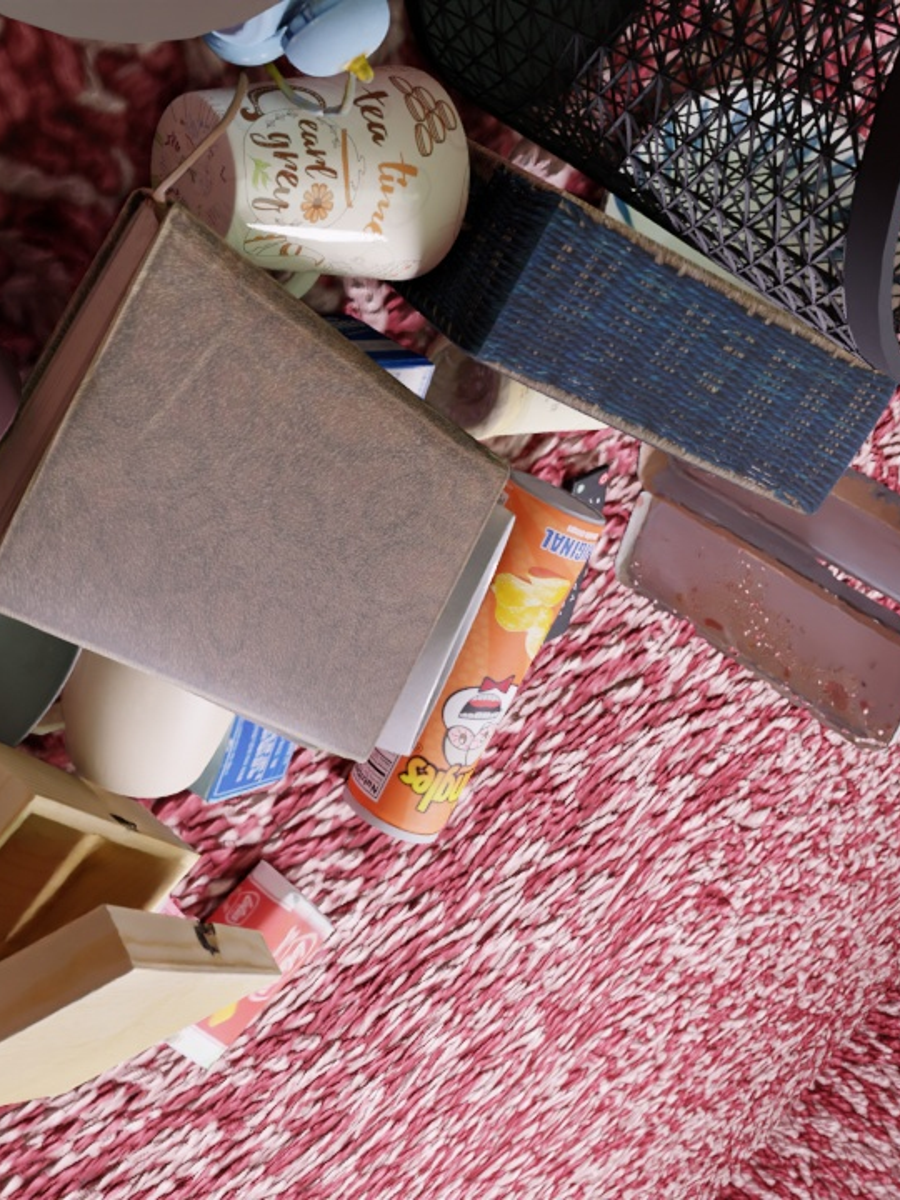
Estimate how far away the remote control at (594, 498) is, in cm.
93.9
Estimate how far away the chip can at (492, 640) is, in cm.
86.4
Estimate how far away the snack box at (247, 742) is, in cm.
69.6
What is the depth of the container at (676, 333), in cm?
65.2
